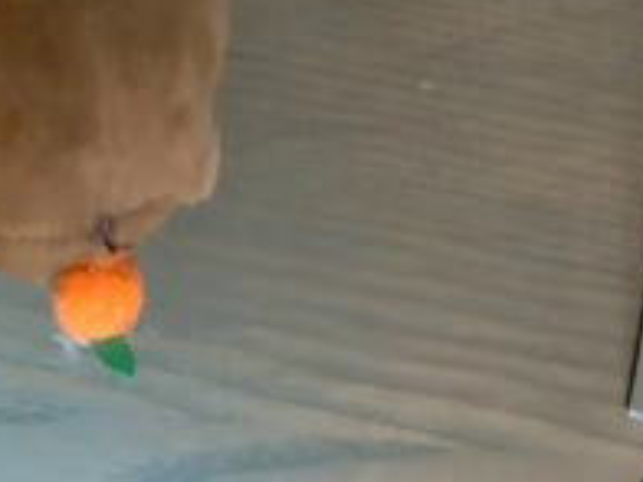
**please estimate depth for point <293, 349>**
29.9 centimetres, roughly.

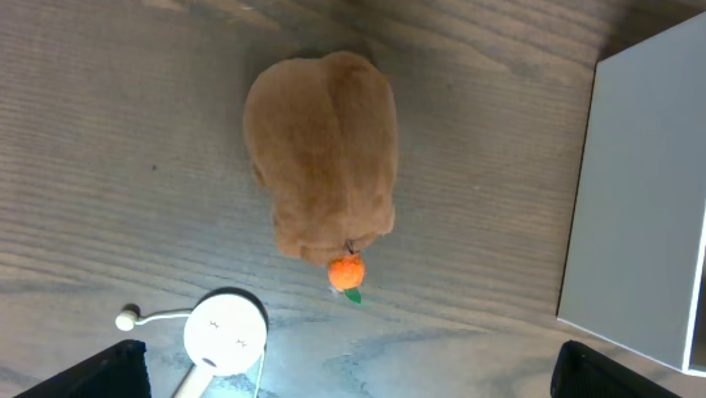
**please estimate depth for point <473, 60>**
29.9 centimetres, roughly.

